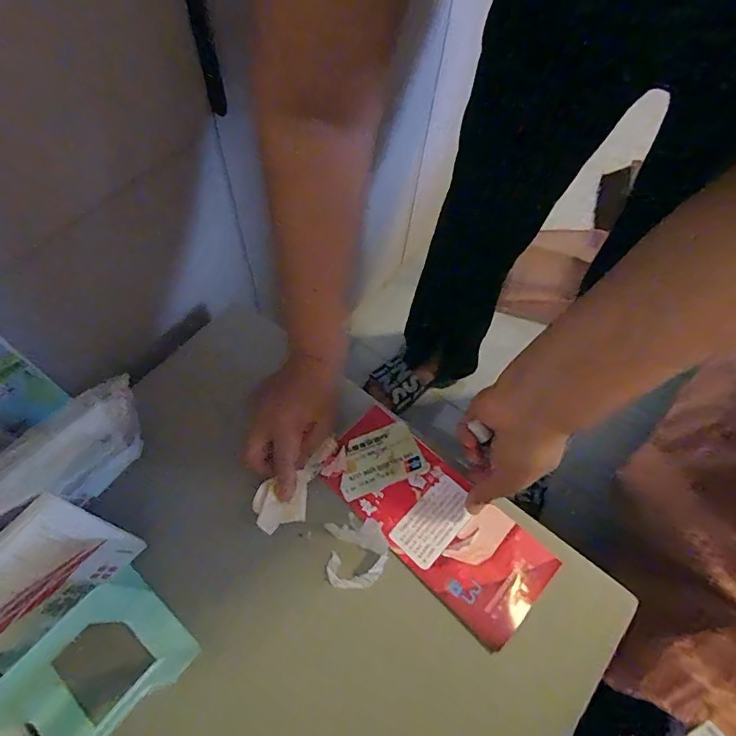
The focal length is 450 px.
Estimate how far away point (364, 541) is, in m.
0.38
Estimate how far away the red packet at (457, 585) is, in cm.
40.5
